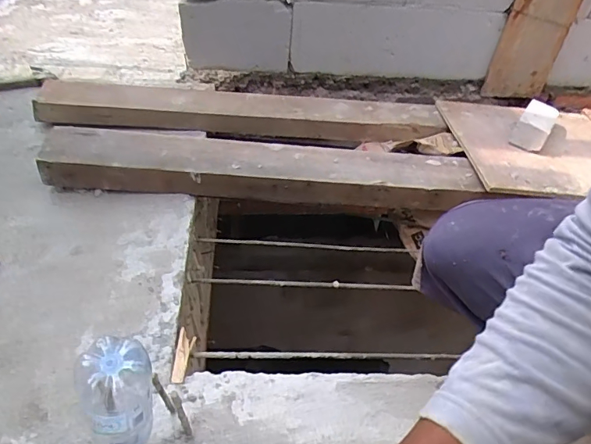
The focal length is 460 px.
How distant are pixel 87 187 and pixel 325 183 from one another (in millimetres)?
478

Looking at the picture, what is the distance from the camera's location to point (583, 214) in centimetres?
30.7

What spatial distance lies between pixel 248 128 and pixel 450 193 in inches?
19.86

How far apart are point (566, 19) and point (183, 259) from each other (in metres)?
1.20

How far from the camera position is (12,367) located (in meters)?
0.64

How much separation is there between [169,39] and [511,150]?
114.2 centimetres

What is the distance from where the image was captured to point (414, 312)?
2.16m

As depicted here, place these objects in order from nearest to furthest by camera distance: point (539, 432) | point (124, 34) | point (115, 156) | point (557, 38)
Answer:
point (539, 432) < point (115, 156) < point (557, 38) < point (124, 34)

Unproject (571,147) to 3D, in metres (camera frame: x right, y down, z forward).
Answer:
(0.700, -0.189, 1.153)

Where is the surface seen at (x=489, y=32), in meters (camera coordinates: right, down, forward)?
(0.636, -0.619, 1.489)

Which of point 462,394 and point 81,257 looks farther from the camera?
point 81,257

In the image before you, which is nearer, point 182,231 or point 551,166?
point 182,231

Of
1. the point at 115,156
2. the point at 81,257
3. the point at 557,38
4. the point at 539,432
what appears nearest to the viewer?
the point at 539,432

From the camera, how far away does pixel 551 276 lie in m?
0.29

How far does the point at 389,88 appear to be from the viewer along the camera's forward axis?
136.7cm

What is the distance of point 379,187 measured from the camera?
0.96 meters

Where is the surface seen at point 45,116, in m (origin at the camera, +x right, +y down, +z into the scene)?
(-0.588, -0.247, 1.072)

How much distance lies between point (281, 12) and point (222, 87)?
26.6cm

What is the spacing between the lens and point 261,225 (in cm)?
166.7

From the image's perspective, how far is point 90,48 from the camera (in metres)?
1.44

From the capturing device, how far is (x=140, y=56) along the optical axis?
140.7 cm

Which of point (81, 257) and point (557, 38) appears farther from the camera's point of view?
point (557, 38)

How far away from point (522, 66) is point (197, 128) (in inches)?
37.59
